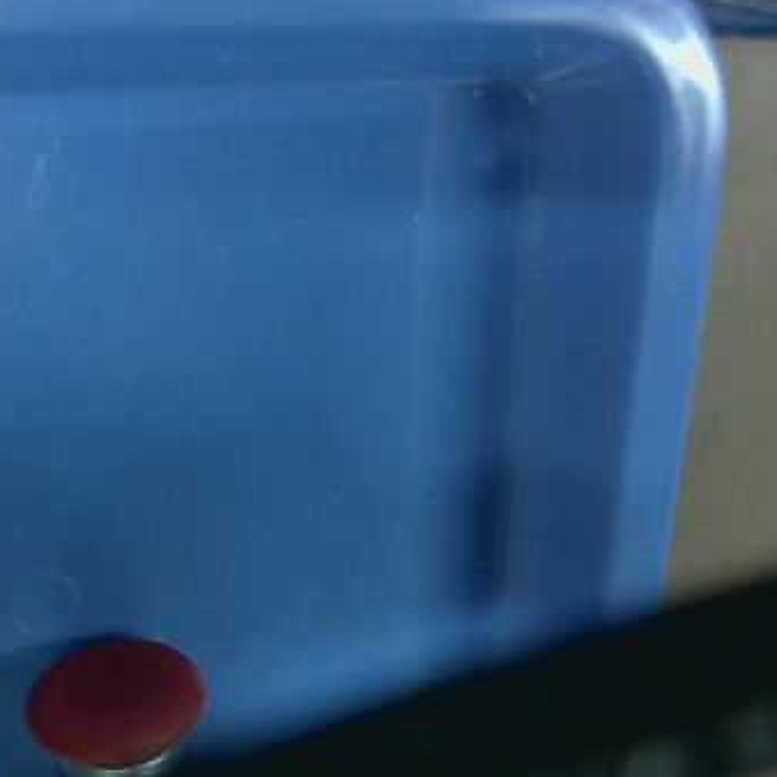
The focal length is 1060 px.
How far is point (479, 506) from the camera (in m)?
0.242
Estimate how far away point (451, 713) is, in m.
0.146
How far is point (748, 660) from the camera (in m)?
0.189
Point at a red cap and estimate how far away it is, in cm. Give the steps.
Location: (113, 704)
Opposite edges: (28, 703), (203, 703)
Size in the image = 203 - 28 = 175 px
Physical size ≈ 3.6 cm
Distance from the camera = focal length × physical size / size in the image = 1060 × 3.6 / 175 = 21.8 cm
